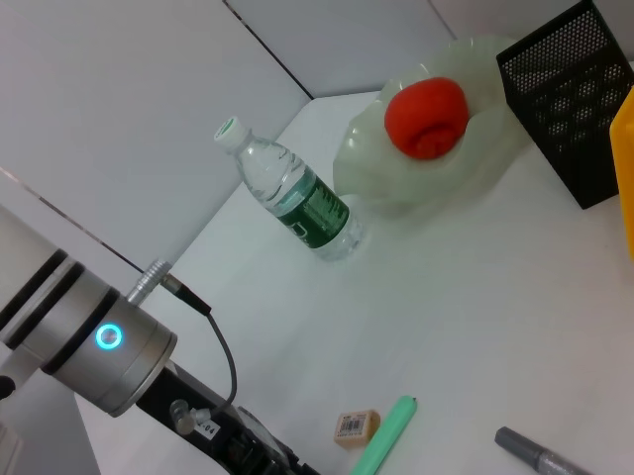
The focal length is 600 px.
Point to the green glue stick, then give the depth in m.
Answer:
(385, 450), 0.416 m

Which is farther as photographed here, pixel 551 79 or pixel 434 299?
pixel 434 299

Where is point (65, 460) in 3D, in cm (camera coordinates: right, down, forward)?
(-40.1, 34.5, 94.2)

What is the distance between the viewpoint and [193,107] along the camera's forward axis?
37.49 inches

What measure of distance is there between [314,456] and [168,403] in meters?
0.144

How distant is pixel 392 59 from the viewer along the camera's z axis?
2.554 ft

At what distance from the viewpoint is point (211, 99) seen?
964mm

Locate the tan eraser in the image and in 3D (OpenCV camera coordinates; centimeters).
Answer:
(357,427), at (2.4, 13.7, 43.7)

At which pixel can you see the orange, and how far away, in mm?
(426, 118), 601 mm

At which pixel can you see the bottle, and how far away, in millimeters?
(298, 193), 582 millimeters

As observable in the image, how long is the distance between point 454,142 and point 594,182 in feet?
0.675

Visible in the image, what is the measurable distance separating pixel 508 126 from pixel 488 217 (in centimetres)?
9.6

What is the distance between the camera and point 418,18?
671 millimetres

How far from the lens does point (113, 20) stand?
2.861 feet

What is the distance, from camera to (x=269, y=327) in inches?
25.21

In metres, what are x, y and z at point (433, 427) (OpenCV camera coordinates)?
(0.074, 0.128, 0.408)

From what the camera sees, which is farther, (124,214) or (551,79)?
(124,214)

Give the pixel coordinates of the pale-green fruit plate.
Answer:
(396, 193)

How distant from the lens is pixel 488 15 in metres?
0.594

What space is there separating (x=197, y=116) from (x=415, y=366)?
642mm

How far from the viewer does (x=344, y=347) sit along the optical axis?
53.1 cm

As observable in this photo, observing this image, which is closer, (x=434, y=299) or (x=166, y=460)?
(x=434, y=299)
